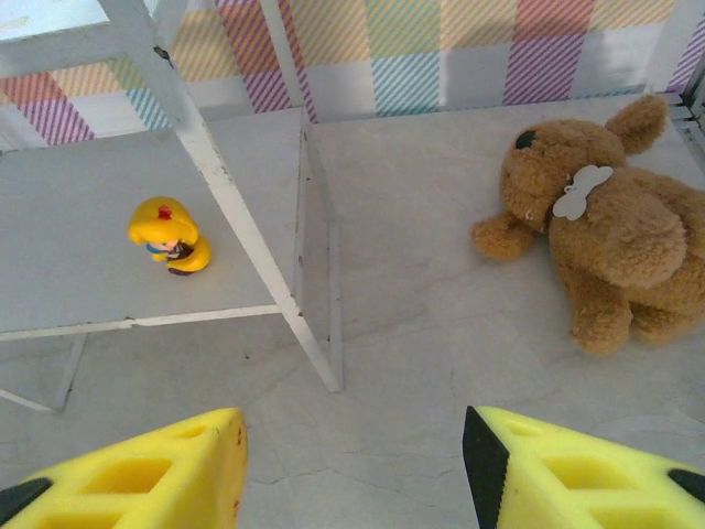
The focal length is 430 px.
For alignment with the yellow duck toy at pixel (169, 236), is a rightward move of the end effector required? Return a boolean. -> False
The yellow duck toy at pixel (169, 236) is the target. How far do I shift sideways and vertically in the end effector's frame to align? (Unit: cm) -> 10.9cm left / 2.6cm down
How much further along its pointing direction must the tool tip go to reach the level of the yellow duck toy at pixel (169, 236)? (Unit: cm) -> ~17.2cm
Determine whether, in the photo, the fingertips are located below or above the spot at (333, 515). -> Above
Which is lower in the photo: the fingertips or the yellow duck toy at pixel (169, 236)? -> The fingertips
